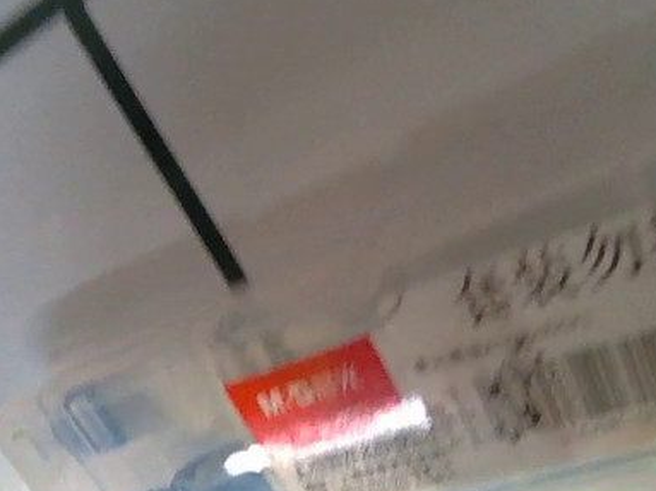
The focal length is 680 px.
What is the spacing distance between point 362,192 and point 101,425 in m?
0.070

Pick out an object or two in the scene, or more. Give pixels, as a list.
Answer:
- pencil case (463,375)

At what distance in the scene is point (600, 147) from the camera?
89mm

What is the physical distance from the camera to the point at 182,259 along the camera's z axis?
4.33 inches

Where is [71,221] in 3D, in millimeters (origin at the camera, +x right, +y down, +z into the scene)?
(-43, -4, 112)

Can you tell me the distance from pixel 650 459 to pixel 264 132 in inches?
3.06

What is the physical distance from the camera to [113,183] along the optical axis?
10.8 cm

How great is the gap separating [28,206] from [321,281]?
0.168 ft

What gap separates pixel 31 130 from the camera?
108mm

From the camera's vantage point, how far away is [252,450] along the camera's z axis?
4.73 inches

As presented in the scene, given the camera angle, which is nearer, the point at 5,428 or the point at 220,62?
the point at 220,62

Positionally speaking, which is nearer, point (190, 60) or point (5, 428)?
point (190, 60)

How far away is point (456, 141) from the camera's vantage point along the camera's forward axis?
0.305ft

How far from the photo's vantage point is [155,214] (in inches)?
4.26

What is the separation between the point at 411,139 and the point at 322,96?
1.4cm

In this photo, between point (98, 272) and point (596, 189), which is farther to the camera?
point (98, 272)

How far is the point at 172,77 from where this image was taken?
0.326ft

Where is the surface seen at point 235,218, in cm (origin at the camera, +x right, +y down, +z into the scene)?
(-1.4, -0.4, 10.5)
